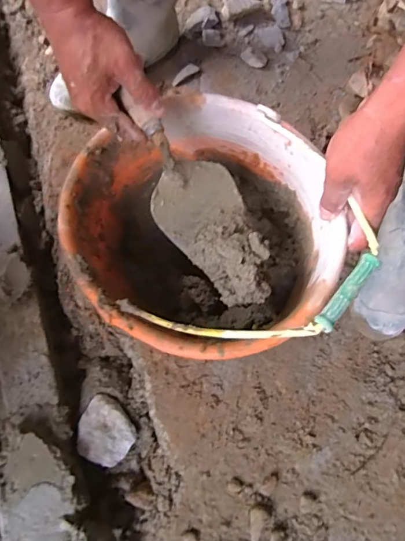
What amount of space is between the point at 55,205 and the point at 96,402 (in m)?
0.32

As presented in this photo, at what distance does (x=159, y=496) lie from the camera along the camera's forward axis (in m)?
0.56

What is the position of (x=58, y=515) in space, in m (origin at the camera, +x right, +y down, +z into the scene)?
(-0.177, 0.301, 0.514)

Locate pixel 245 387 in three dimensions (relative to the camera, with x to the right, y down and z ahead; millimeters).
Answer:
(62, 168, 598)

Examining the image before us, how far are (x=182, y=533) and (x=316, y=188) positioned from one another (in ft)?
1.53

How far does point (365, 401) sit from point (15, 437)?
0.49 meters

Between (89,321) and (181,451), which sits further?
(89,321)

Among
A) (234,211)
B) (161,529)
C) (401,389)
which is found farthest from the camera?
(401,389)

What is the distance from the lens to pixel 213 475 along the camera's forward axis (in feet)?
1.86

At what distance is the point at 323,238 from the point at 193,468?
358mm

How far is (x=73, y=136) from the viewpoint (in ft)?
2.36

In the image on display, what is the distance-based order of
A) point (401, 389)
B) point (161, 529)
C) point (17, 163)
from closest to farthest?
point (161, 529)
point (401, 389)
point (17, 163)

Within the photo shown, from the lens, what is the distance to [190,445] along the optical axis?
22.65 inches

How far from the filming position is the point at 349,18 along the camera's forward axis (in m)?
0.81

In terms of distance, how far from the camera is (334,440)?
583 millimetres

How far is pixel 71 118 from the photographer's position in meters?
0.73

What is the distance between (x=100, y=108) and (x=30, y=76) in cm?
52.5

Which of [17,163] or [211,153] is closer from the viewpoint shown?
[211,153]

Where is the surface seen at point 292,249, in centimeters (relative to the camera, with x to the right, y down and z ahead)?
(11.6, -2.7, 53.9)

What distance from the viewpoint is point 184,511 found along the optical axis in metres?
0.55

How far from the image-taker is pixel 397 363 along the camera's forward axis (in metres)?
0.62

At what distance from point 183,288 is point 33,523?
34.1 cm
